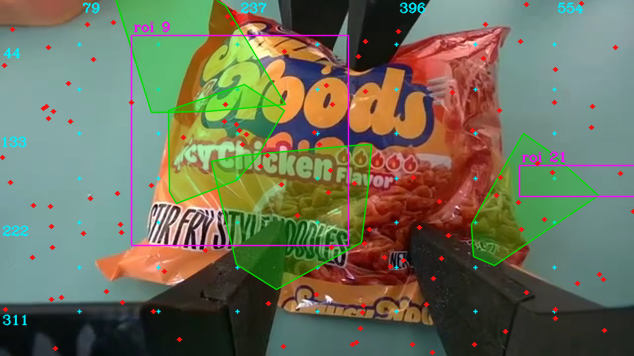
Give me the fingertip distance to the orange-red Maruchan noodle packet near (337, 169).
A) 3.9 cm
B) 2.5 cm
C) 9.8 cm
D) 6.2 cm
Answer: B
